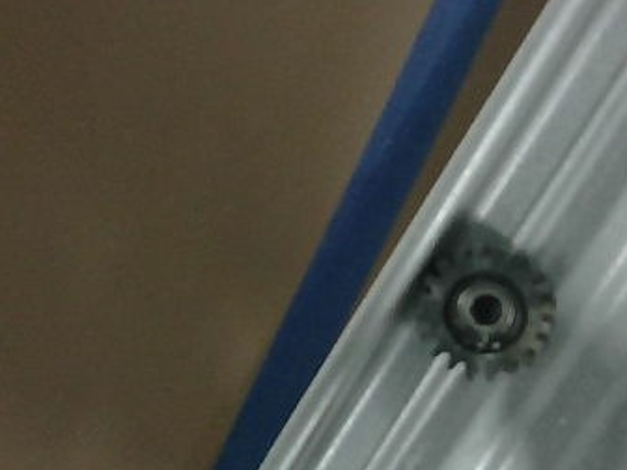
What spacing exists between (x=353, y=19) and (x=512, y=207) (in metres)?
0.040

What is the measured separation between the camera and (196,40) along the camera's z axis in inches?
5.82

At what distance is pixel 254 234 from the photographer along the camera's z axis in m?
0.150

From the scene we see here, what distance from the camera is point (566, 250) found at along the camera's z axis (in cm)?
14.1

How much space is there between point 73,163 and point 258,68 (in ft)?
0.118

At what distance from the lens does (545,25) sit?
0.127 metres

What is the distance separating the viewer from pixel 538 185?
0.140 meters

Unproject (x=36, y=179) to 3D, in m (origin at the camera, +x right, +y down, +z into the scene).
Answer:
(-0.048, -0.009, 0.155)

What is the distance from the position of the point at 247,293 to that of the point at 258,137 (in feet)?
0.089

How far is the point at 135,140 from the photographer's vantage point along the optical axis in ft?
0.497

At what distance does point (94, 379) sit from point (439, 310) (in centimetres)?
6.4

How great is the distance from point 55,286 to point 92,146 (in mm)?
26

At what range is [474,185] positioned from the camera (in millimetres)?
139

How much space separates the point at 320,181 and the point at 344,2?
0.030m

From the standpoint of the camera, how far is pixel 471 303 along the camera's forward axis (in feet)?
0.446

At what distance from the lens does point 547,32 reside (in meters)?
0.128

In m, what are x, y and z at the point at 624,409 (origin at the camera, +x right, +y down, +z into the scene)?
(0.053, 0.030, 0.143)

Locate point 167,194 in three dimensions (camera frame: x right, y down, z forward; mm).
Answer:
(-25, -7, 152)
